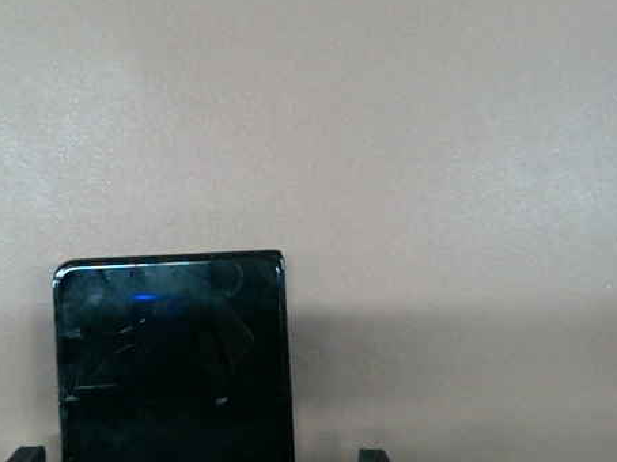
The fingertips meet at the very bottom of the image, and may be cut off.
Vertical end effector aim correction toward the black phone at (x=175, y=404) (wrist cam):
Up
the black phone at (x=175, y=404) left/right from fingers:
Left by 7 millimeters
the black phone at (x=175, y=404) camera depth:
148 millimeters
